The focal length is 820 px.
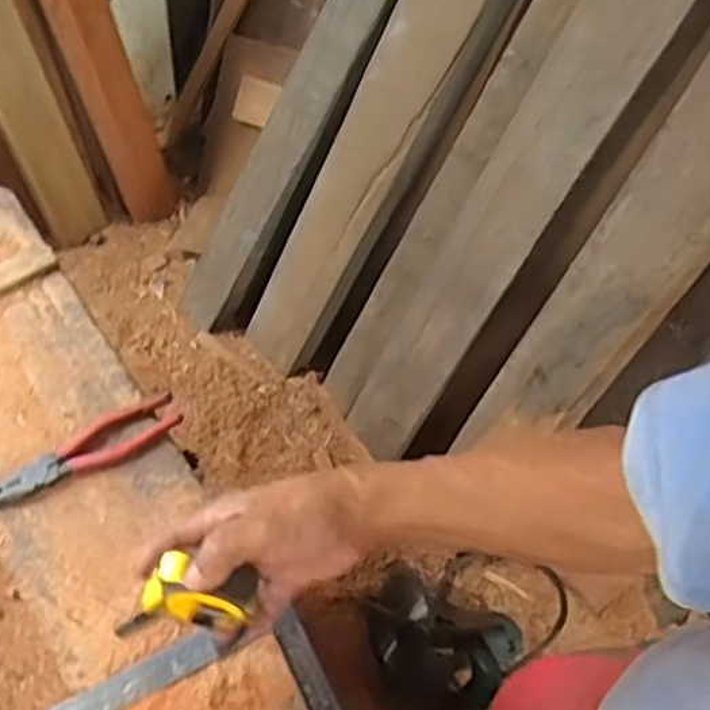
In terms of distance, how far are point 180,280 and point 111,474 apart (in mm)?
788

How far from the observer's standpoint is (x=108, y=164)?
4.941ft

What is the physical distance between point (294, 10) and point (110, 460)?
1.076 meters

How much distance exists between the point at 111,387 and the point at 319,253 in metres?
0.535

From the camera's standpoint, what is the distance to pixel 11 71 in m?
1.285

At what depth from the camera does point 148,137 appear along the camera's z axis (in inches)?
60.16

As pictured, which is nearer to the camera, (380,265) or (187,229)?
(380,265)

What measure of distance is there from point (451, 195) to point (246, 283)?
431mm

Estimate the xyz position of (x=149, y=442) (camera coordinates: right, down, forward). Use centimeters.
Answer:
(-19.7, 8.2, 79.1)

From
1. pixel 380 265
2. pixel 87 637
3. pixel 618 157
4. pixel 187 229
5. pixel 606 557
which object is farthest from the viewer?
pixel 187 229

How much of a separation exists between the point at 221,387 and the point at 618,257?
2.466ft

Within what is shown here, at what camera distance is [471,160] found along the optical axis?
109.5 centimetres

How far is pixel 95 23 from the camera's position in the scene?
129.1 centimetres

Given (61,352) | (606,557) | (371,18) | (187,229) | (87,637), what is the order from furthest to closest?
1. (187,229)
2. (371,18)
3. (61,352)
4. (87,637)
5. (606,557)

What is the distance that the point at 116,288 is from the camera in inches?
59.02

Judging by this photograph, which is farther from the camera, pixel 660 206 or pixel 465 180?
pixel 465 180

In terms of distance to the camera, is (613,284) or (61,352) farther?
(613,284)

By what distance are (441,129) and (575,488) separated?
2.523 ft

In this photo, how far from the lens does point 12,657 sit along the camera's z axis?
43.22 inches

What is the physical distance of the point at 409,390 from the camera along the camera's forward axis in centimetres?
130.5

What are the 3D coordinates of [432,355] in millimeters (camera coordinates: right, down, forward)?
(114, -3, 1238)

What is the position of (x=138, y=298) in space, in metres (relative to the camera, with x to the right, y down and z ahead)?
(-0.399, -0.107, 1.501)

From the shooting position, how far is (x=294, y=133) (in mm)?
1182
